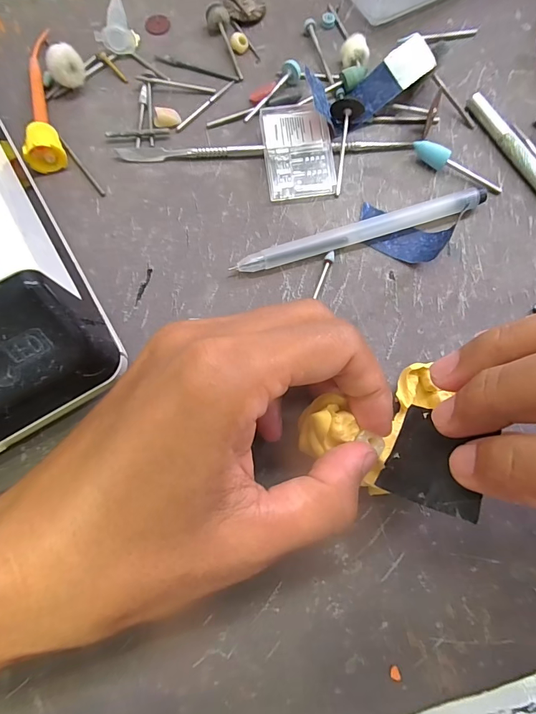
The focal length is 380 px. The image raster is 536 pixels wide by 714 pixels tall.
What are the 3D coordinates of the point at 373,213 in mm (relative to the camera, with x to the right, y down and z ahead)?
(53, -72, 192)

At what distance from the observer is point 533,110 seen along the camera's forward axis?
8.21 inches

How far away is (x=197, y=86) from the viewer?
0.206 m

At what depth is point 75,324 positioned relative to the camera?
118 mm

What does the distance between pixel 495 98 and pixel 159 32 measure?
0.190 m

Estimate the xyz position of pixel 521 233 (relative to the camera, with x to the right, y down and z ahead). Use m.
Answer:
(0.128, -0.062, 0.191)

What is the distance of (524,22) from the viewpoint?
22.2cm

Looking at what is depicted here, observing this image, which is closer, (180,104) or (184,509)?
(184,509)

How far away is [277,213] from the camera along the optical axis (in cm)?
19.0

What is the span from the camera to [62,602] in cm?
9.3

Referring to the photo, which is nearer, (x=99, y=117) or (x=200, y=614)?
(x=200, y=614)

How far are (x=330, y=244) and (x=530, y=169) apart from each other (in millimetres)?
111

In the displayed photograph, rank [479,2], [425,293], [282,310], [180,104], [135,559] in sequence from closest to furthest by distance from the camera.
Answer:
[135,559]
[282,310]
[425,293]
[180,104]
[479,2]

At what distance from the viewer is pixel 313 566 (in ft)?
0.505

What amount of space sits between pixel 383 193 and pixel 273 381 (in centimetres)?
14.0

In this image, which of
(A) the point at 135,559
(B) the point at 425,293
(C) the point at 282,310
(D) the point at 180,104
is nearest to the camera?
(A) the point at 135,559

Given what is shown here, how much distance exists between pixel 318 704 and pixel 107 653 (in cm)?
8.2

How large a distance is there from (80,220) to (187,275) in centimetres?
6.1

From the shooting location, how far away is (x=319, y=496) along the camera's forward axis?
0.384 ft

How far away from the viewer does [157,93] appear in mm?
203

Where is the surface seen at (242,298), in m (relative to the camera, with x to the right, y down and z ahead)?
(-0.012, -0.028, 0.180)

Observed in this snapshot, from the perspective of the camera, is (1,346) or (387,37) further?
(387,37)

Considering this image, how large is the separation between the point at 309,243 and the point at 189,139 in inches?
3.45
